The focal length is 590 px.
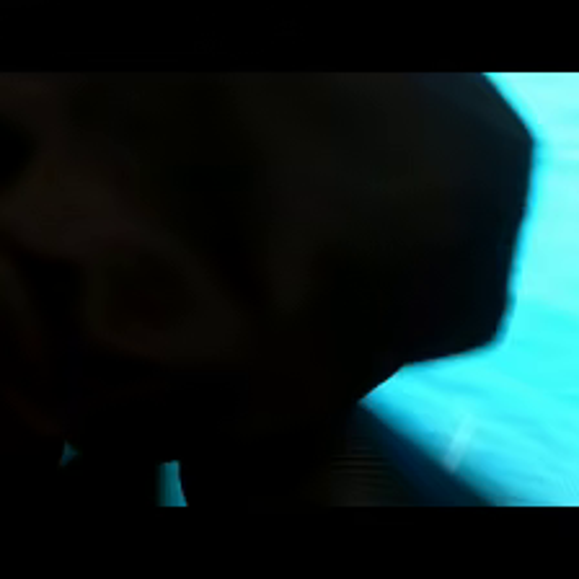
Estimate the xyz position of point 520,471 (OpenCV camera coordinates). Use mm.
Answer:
(62, 35, 136)

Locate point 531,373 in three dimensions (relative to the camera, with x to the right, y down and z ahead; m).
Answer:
(0.060, 0.011, 0.126)

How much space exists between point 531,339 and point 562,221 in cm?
2.5

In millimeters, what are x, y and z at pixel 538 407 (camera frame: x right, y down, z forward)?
(62, 19, 128)

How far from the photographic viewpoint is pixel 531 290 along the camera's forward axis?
121 mm

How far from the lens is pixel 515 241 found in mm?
119

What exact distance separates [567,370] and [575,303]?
0.015 meters

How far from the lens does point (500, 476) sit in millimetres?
139

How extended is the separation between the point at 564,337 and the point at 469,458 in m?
0.038

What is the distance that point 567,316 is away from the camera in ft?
0.389

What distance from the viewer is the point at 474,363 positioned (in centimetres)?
13.3

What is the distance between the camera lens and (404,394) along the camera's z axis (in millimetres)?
144

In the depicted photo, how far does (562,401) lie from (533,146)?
0.174ft

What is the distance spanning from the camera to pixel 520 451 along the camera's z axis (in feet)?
0.440

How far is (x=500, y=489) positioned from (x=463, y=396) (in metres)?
0.024

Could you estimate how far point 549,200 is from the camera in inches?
4.47

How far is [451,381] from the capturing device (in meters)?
0.137

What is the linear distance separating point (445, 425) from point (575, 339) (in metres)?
0.036
